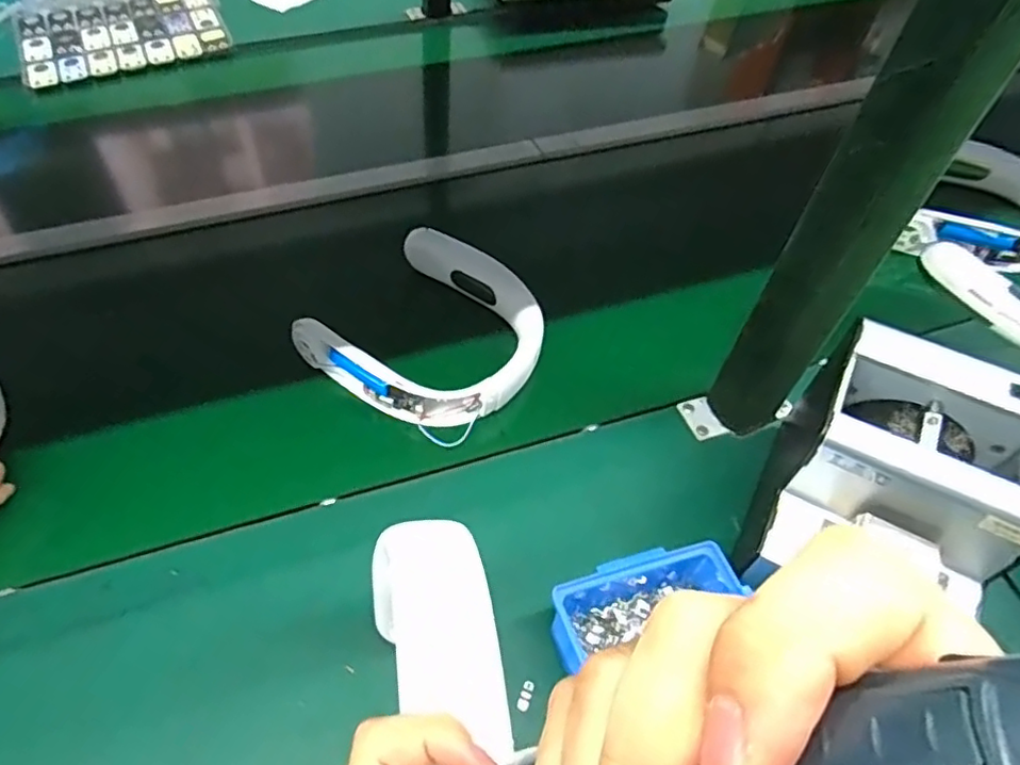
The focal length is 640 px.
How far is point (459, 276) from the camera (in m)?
0.59
